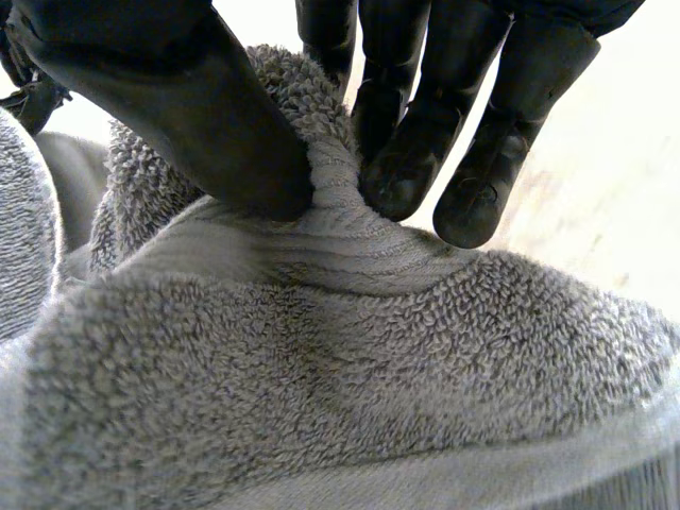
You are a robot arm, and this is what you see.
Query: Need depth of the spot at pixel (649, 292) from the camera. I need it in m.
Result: 0.487 metres
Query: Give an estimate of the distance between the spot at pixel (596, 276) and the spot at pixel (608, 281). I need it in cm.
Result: 1.4 centimetres
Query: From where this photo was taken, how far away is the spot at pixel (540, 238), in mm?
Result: 569 millimetres
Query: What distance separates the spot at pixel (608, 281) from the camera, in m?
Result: 0.519 metres
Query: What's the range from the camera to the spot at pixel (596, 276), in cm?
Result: 52.7 centimetres
